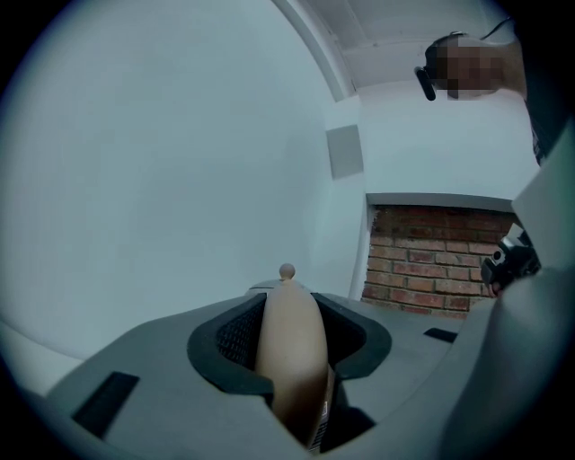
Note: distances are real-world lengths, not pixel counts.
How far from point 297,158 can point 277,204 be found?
0.552ft

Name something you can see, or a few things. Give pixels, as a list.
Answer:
- handle (293, 350)
- lid knob (287, 269)

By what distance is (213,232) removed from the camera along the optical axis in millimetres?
195

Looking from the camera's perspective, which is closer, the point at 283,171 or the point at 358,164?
the point at 283,171

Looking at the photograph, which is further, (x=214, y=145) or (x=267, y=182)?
(x=267, y=182)

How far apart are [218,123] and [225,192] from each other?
0.397 ft

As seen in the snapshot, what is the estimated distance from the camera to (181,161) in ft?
0.482

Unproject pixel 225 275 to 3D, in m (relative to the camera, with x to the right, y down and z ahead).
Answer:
(-0.106, 0.079, 0.213)

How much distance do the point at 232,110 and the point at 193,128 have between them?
0.294ft

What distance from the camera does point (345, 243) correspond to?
446mm

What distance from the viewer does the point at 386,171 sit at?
0.515 metres

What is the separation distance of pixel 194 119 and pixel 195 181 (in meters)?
0.098

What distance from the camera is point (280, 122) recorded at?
300 millimetres

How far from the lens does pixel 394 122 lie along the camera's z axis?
0.593 metres

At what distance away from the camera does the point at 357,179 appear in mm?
531

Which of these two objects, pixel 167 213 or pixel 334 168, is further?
pixel 334 168

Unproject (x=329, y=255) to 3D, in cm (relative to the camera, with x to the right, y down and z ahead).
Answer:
(14.6, 9.2, 45.5)

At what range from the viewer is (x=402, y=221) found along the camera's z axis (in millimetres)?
523
